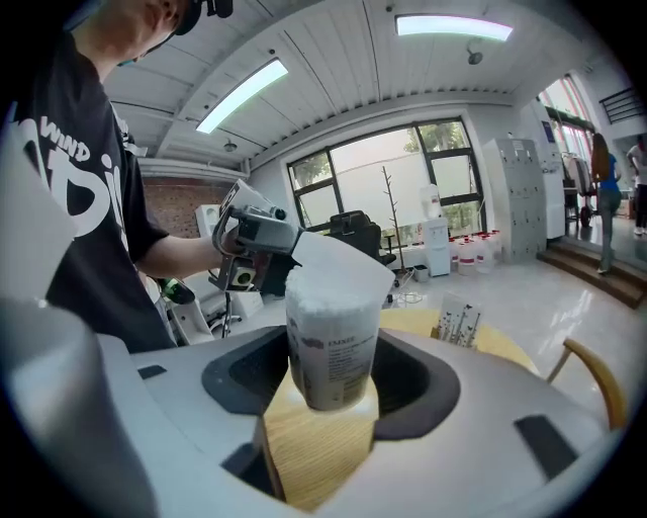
Operator: Which one is less deep in the scene, the cotton swab container at pixel x=333, y=335 or point x=378, y=217?
Robot: The cotton swab container at pixel x=333, y=335.
Operator: Does point x=233, y=300 lie beyond 1 m of the camera? Yes or no?
Robot: Yes.
Operator: How far is point x=328, y=232 from where the picture was taken? Answer in m.
Robot: 3.10 m.
Operator: Please report the distance between the lens and point x=270, y=154. Answer in m.
Robot: 2.68 m.
Operator: Give the depth of point x=402, y=181 relative to the camera. Answer in m.
Robot: 2.42 m.
Operator: Is it point x=255, y=162 or point x=326, y=338 that's farther from the camera?
Robot: Point x=255, y=162.
